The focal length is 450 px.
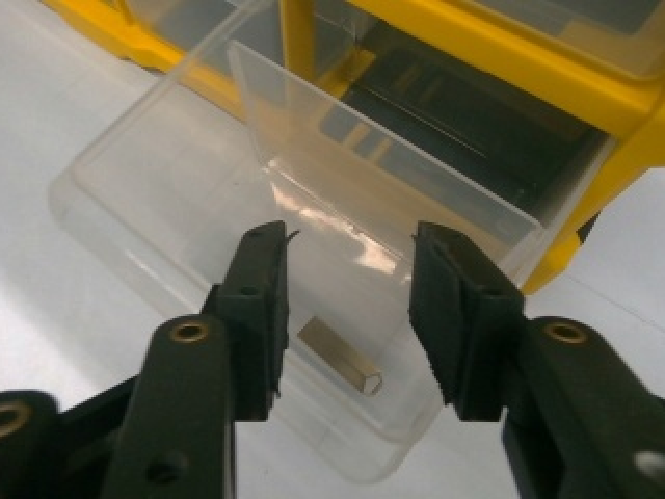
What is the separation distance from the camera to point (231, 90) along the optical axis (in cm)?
17.0

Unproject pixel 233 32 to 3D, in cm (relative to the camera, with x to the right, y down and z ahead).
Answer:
(-3.4, -7.4, 15.1)

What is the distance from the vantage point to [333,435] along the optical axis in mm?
102

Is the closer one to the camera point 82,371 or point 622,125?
point 622,125

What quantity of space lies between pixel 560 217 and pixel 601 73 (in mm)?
37

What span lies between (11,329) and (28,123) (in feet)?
0.410

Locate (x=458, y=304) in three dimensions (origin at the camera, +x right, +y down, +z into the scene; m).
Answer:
(0.023, 0.010, 0.082)

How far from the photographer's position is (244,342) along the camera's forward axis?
0.253 feet

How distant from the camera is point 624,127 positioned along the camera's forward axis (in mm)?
118

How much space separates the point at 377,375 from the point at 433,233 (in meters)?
0.101

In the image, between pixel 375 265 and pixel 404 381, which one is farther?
pixel 375 265

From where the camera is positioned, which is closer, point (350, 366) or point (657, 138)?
point (657, 138)

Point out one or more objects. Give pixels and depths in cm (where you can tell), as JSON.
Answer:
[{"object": "drawer", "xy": [188, 177]}, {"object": "small metal bar", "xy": [339, 354], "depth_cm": 18.3}]

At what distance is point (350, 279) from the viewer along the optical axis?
22.1 cm

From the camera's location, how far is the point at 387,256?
225 mm

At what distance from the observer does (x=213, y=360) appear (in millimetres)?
65

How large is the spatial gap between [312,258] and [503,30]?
133 millimetres

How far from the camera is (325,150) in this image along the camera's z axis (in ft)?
0.568
